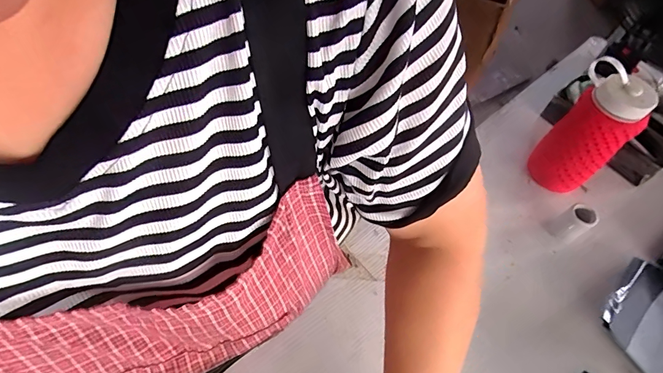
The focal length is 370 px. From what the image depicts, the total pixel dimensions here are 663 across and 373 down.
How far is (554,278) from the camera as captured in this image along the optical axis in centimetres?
58.4

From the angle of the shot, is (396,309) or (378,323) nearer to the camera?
(396,309)

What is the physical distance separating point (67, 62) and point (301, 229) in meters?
0.155

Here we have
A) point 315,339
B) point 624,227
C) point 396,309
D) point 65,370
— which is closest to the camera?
point 65,370

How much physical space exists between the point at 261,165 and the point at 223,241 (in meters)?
0.057

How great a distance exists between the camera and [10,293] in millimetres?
196

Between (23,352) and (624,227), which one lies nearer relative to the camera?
(23,352)

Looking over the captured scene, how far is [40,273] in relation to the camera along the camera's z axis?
19.8 cm

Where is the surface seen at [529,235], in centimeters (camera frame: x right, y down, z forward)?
(33.1, 8.3, 62.6)

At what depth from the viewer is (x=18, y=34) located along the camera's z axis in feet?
0.460

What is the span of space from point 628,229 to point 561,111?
0.249 meters

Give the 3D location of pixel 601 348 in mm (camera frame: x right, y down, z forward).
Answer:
(378, 227, 524)

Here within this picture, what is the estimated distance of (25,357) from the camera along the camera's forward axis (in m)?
0.212

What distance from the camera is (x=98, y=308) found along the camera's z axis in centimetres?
20.8

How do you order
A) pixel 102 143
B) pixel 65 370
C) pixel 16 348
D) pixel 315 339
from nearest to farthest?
1. pixel 102 143
2. pixel 16 348
3. pixel 65 370
4. pixel 315 339

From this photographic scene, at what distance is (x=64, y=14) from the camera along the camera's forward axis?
14.2cm

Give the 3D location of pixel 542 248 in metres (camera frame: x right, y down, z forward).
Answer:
(0.344, 0.101, 0.611)

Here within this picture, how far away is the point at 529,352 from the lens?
0.528 meters

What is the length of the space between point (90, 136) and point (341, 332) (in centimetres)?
45.2

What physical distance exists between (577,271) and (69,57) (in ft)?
2.219

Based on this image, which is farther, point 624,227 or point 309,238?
point 624,227

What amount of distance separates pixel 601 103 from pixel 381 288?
41.4 cm

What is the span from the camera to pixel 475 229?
29.7 centimetres
